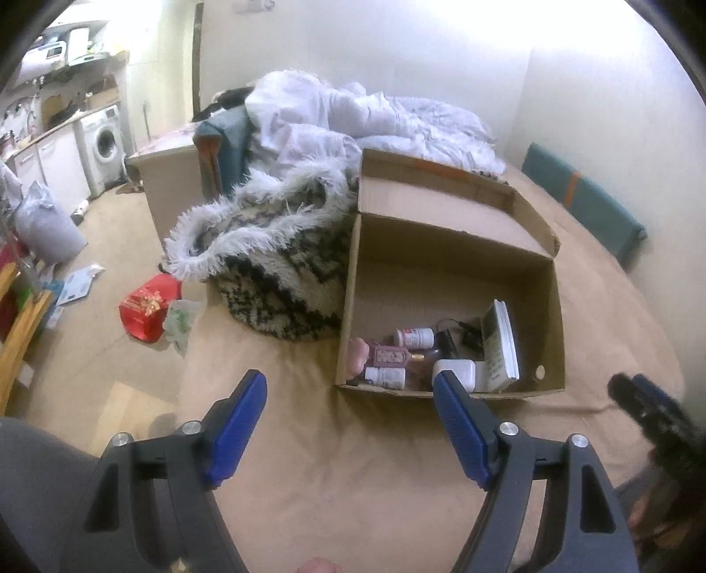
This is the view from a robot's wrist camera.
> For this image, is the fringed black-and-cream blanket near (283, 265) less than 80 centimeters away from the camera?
Yes
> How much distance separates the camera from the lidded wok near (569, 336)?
This photo doesn't show any lidded wok.
